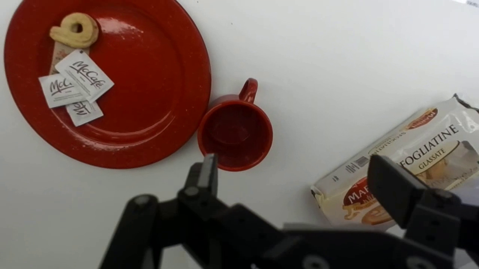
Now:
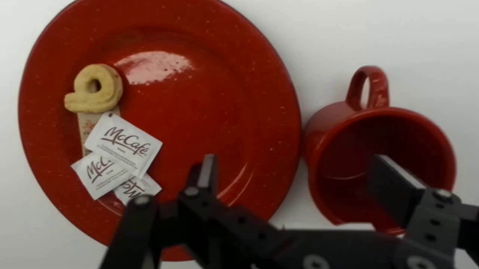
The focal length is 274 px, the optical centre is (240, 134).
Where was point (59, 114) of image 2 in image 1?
[41, 38]
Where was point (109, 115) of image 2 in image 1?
[80, 51]
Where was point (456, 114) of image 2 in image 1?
[297, 123]
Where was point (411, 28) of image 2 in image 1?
[286, 67]
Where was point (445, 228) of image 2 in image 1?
on the gripper
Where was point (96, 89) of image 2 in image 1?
[77, 30]
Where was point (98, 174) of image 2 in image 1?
[58, 90]
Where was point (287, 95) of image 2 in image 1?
[205, 80]
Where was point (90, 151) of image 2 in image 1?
[57, 72]
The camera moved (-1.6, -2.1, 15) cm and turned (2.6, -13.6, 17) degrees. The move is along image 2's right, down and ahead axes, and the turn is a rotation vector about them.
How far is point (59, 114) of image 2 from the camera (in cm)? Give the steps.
Same point in image 1: (41, 38)
Lens distortion: small
Corrected for the turn = (41, 38) rotated by (-2.6, 13.6, -17) degrees = (114, 108)
Parallax in x = 114 - 59 = 55 px
Pixels from centre = 114 - 240 = -126 px
Depth = (focal length × move right - pixels from centre × move ahead) / parallax = (274 × (-1.6) - (-126) × 15) / 55 = (-438.4 - (-1890)) / 55 = 1451.6 / 55 = 26.4 cm
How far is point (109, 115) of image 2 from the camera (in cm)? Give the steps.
Same point in image 1: (80, 51)
Lens distortion: small
Corrected for the turn = (80, 51) rotated by (-2.6, 13.6, -17) degrees = (145, 108)
Parallax in x = 145 - 109 = 36 px
Pixels from centre = 145 - 240 = -95 px
Depth = (focal length × move right - pixels from centre × move ahead) / parallax = (274 × (-1.6) - (-95) × 15) / 36 = (-438.4 - (-1425)) / 36 = 986.6 / 36 = 27.4 cm
